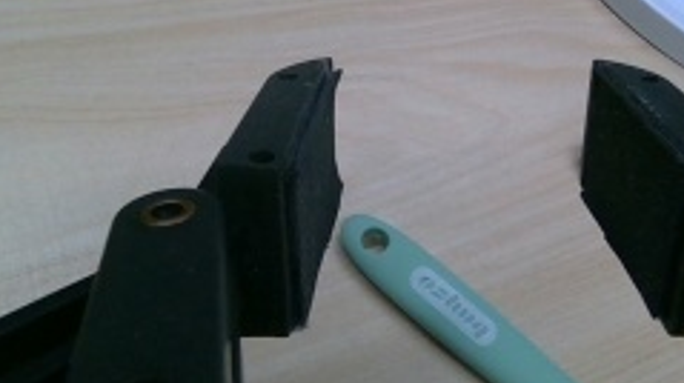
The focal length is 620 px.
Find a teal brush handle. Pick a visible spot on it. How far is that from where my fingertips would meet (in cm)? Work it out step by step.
Where the fingertips would meet: at (473, 153), depth ≈ 11.4 cm
Teal brush handle: at (427, 290), depth ≈ 15.1 cm
Ahead = object depth - fingertip depth = 15.1 - 11.4 = 3.7 cm
Right of the fingertips ≈ -0.8 cm
Down from the fingertips ≈ 3.6 cm
Total distance = sqrt(ahead^2 + right^2 + down^2) = sqrt(3.7^2 + (-0.8)^2 + 3.6^2) = 5.2 cm
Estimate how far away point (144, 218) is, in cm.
7.2
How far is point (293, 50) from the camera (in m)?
0.19
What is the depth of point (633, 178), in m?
0.09
